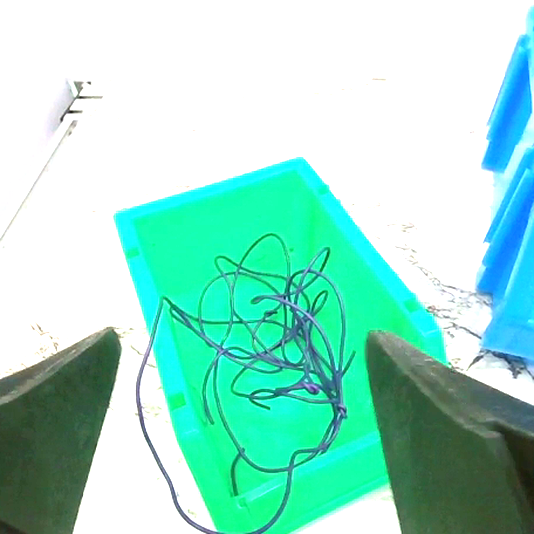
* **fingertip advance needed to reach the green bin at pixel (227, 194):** 13.3 cm
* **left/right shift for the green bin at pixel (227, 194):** 1.5 cm left
